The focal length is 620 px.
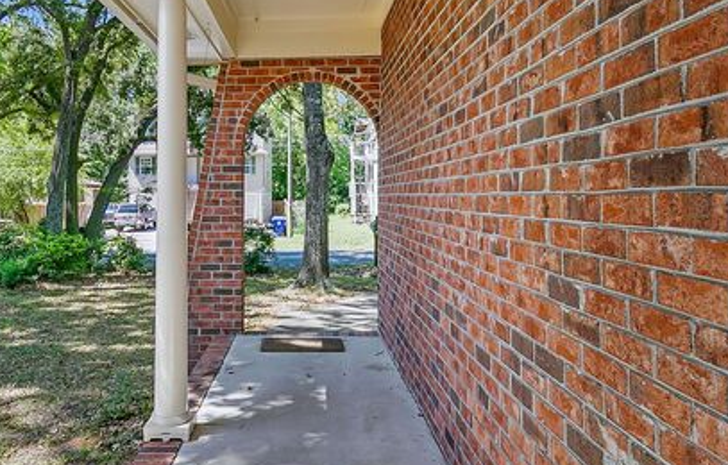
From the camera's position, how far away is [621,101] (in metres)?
1.52

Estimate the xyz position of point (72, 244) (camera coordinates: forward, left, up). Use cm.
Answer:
(1098, 538, -22)

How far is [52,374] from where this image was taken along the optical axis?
5.24 m

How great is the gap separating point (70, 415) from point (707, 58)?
4.38 metres

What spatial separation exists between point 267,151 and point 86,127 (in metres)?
16.0

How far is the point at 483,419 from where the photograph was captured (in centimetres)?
262

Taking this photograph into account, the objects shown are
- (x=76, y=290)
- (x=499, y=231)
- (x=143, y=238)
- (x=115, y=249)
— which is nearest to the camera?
(x=499, y=231)

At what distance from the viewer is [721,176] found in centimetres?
117

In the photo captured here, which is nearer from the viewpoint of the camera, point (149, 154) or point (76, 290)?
point (76, 290)

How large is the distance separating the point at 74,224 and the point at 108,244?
48.9 inches

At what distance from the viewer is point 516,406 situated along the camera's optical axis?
2229mm

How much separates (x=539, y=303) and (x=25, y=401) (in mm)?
4166

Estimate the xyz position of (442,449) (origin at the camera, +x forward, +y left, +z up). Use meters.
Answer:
(3.32, -0.40, -1.13)

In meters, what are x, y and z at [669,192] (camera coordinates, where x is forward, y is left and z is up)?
(1.32, -0.60, 0.08)

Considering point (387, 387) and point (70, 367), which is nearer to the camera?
point (387, 387)

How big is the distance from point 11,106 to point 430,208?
12.0 meters

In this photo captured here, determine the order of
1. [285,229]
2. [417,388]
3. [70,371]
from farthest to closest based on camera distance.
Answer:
1. [285,229]
2. [70,371]
3. [417,388]

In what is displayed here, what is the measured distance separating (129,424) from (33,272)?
7679 mm

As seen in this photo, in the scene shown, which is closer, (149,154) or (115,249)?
(115,249)

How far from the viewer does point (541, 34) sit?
2024 millimetres

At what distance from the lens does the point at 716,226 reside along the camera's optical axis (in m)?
1.18

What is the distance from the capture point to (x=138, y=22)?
494cm

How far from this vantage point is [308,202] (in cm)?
1048
